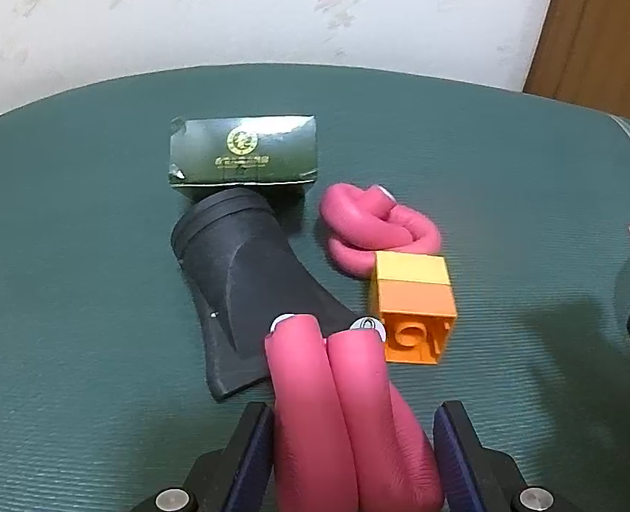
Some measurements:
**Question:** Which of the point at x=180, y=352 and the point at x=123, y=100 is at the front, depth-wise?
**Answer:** The point at x=180, y=352

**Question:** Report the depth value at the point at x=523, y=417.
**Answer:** 17.1 cm

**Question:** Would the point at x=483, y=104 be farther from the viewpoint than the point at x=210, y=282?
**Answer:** Yes

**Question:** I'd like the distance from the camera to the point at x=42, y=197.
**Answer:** 24.1 cm

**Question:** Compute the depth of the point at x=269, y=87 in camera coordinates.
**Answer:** 30.3 cm

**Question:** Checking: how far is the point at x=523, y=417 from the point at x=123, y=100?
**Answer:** 31.4 cm

